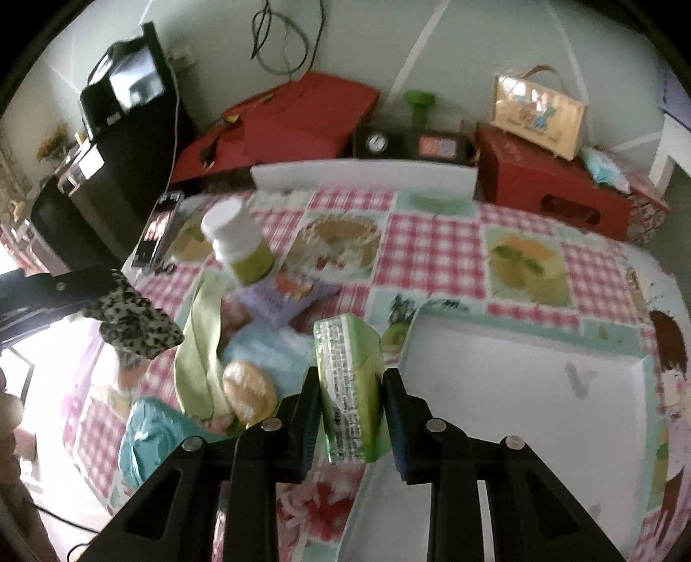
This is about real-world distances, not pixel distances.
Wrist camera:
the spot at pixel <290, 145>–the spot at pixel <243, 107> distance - 14.7cm
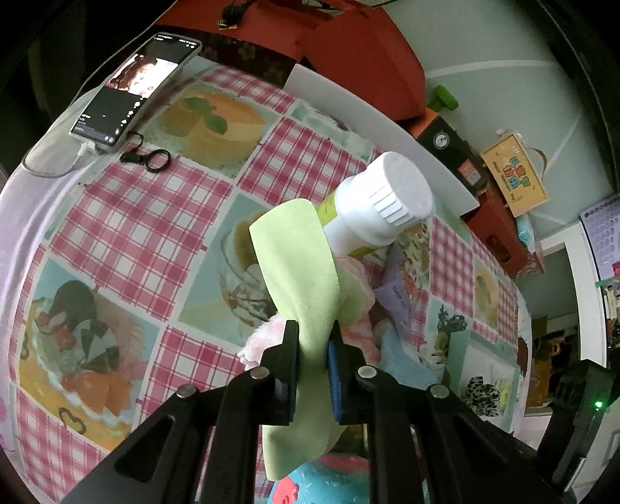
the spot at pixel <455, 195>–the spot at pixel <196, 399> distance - 45.9cm
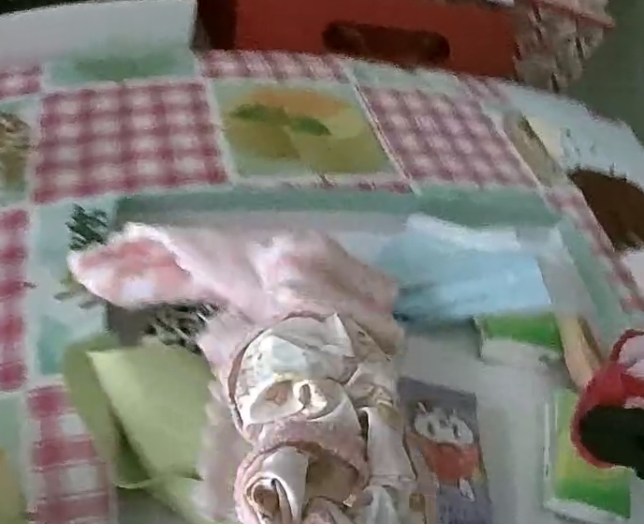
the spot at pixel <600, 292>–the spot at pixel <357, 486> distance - 28.5cm
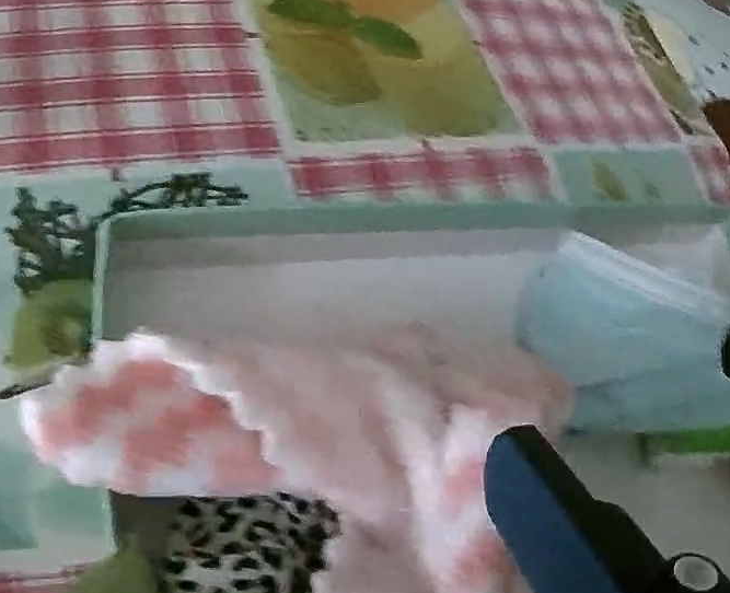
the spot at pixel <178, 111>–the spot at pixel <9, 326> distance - 10.0cm
